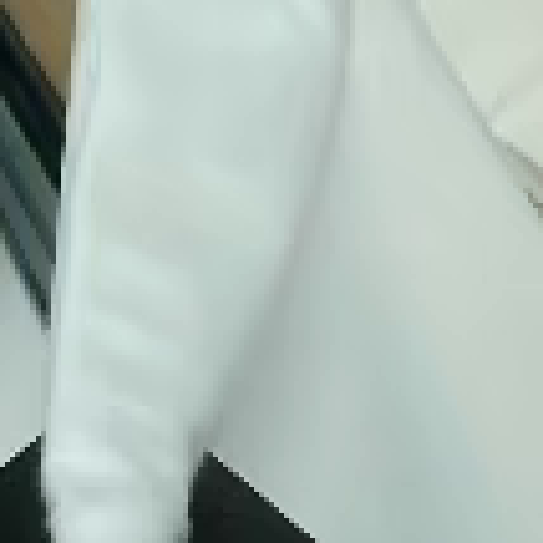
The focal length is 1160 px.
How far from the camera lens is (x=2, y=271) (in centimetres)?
66.5

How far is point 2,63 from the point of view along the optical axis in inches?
31.06

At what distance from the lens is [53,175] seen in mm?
695

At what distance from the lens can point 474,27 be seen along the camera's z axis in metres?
0.59

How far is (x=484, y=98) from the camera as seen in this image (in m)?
0.57

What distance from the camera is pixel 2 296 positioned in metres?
0.65

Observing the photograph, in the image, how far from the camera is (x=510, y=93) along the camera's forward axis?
56.5 cm

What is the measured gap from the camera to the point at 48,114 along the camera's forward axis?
732mm

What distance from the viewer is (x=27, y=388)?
602 millimetres
